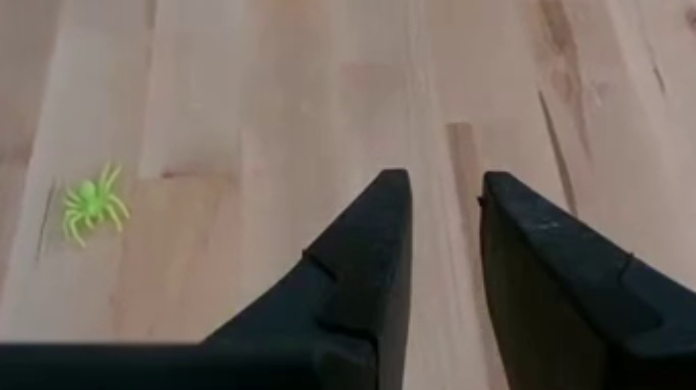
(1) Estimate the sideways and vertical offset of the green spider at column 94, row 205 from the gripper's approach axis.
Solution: Left 13.2 cm, down 7.9 cm.
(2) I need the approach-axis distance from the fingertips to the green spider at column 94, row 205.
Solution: Roughly 13.9 cm.
